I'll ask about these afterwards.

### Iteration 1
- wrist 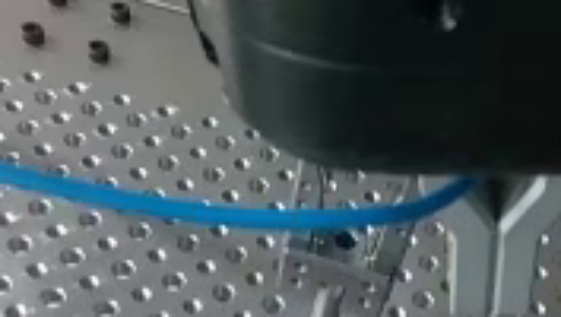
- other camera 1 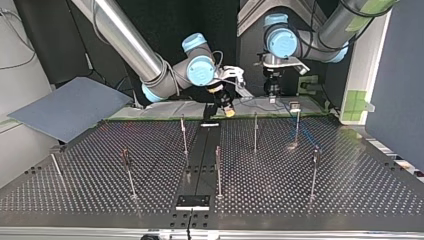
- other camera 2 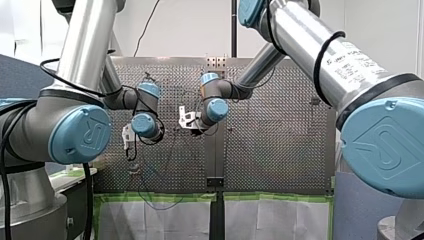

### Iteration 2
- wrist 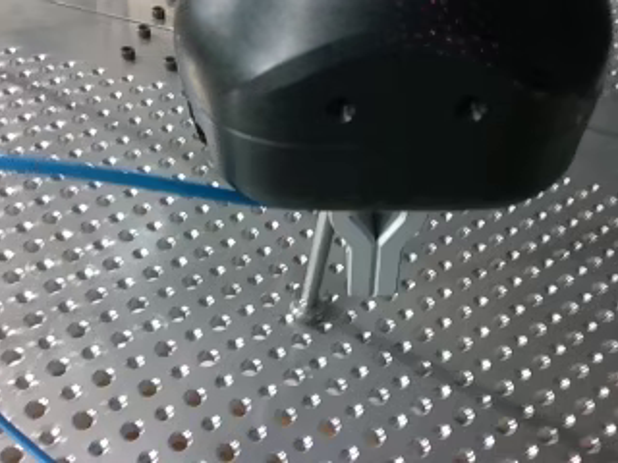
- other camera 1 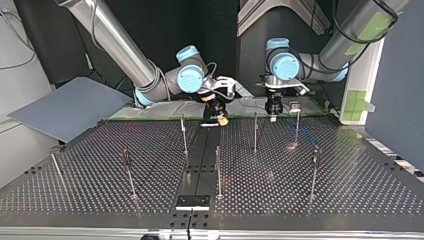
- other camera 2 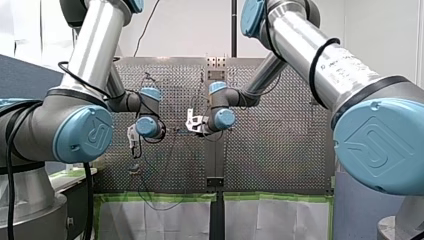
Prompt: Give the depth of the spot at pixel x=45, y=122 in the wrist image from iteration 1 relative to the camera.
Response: 0.439 metres

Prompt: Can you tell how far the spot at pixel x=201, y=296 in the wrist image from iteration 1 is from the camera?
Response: 0.385 metres

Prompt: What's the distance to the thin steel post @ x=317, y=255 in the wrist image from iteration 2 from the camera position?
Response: 0.260 metres

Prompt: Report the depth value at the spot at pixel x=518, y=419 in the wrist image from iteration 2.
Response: 0.269 metres

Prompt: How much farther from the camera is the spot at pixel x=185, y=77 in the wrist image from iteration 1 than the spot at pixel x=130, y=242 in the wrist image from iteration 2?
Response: 0.163 metres

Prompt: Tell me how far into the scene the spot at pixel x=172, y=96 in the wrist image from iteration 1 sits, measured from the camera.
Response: 0.460 metres

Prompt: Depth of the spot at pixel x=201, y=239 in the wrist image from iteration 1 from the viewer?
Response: 0.405 metres

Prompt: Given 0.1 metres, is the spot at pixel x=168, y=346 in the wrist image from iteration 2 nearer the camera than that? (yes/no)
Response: No

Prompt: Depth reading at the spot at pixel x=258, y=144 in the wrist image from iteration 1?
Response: 0.445 metres

